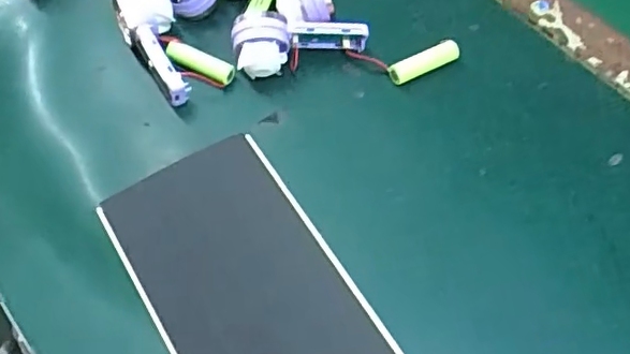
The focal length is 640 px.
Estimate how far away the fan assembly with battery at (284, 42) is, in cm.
43.7
